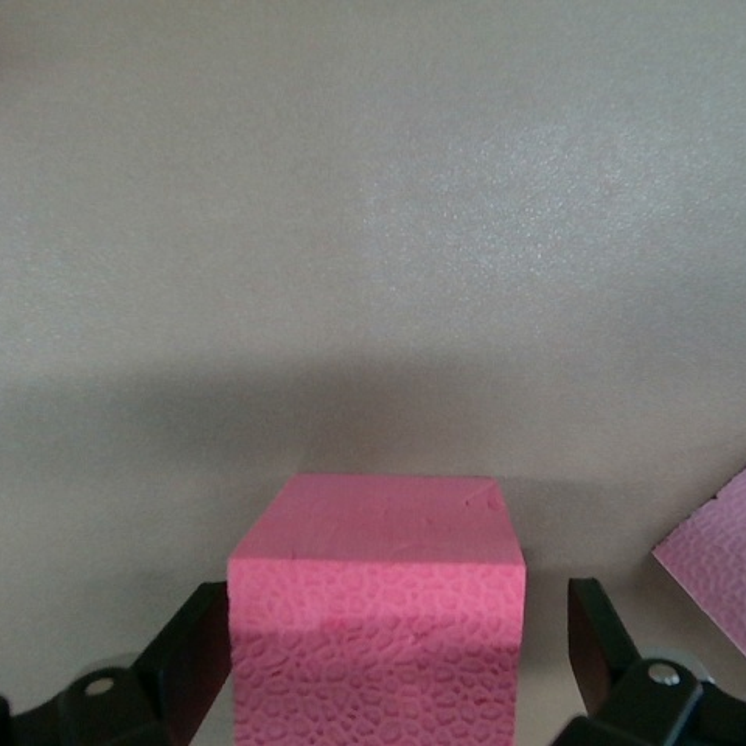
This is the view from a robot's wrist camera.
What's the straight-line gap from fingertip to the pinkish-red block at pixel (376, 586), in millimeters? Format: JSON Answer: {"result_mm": 49}
